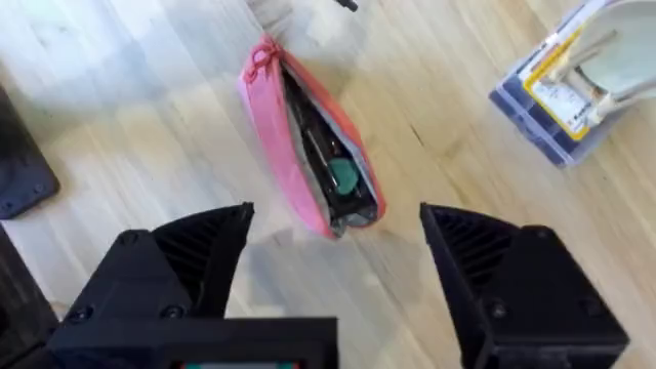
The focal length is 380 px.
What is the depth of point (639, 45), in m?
0.380
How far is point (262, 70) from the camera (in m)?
0.358
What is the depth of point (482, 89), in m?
0.475
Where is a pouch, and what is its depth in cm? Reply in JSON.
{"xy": [322, 149], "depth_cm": 41.0}
